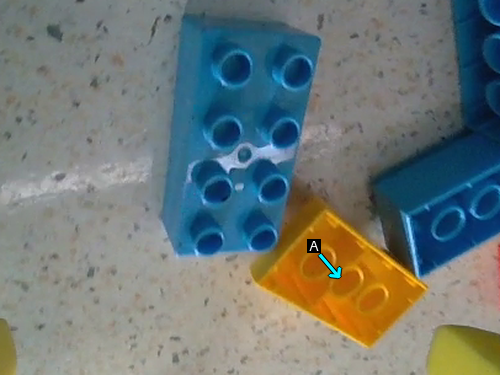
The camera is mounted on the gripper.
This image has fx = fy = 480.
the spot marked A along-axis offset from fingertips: 6 cm
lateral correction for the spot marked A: right
